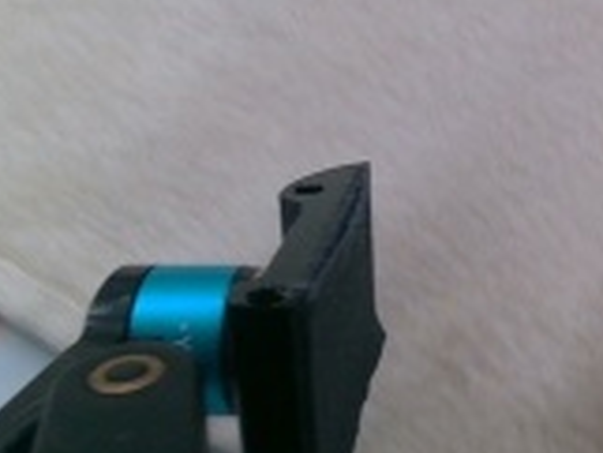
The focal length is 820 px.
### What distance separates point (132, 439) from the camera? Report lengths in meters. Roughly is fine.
~0.06m.

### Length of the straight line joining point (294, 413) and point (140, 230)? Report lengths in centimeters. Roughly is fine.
~7cm.

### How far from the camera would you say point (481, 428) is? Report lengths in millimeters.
~116mm.

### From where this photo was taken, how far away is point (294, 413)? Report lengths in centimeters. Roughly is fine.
~7cm.

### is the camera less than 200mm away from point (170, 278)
Yes.

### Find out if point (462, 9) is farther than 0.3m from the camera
No.

